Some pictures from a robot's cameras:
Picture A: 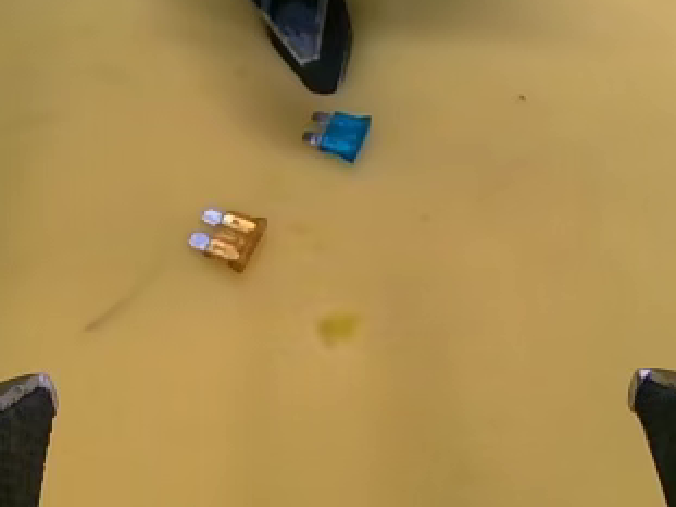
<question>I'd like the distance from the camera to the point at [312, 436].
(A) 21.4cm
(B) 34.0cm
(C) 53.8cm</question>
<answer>A</answer>
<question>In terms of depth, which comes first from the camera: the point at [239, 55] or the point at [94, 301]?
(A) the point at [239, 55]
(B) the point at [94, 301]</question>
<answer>B</answer>
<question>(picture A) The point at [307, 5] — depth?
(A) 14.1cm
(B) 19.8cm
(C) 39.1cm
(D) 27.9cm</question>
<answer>D</answer>
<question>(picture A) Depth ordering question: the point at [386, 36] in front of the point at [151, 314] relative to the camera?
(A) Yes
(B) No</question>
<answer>B</answer>
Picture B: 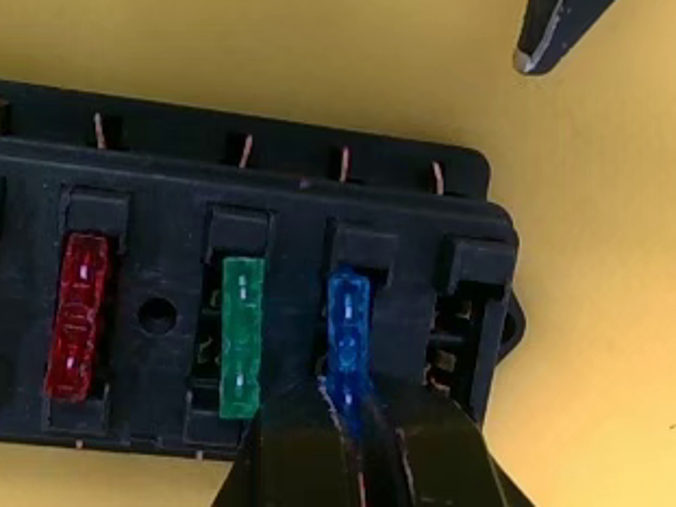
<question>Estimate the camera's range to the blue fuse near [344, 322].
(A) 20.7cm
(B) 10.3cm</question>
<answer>B</answer>
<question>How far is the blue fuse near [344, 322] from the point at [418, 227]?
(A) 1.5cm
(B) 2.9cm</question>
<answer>A</answer>
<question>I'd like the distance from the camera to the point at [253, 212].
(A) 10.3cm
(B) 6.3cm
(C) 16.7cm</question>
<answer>A</answer>
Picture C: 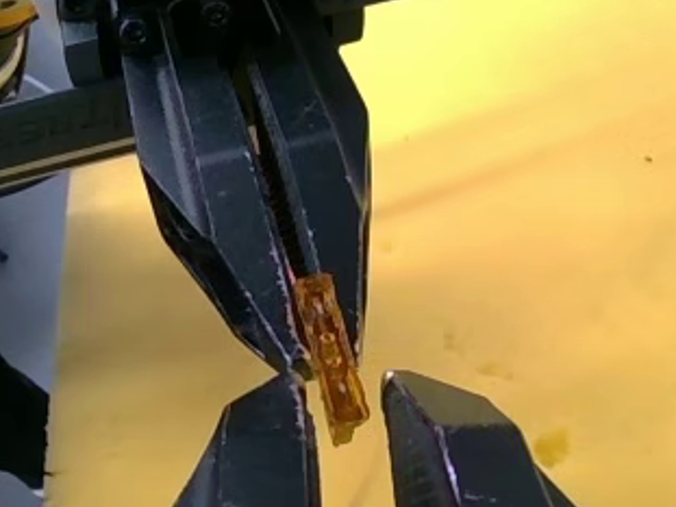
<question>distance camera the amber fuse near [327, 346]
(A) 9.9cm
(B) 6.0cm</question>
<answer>A</answer>
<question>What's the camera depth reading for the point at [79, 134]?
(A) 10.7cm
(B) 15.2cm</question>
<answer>B</answer>
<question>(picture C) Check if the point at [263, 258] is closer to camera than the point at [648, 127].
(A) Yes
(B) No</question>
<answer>A</answer>
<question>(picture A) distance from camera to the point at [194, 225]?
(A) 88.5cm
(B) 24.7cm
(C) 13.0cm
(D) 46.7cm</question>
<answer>B</answer>
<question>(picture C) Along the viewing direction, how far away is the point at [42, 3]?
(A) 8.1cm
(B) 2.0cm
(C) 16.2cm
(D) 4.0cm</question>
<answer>C</answer>
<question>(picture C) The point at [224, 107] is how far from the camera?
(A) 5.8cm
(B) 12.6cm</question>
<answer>B</answer>
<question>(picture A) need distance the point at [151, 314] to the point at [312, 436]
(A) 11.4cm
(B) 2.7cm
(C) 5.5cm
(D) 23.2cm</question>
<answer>C</answer>
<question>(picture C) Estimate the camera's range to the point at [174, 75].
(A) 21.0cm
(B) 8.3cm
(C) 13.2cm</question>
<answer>C</answer>
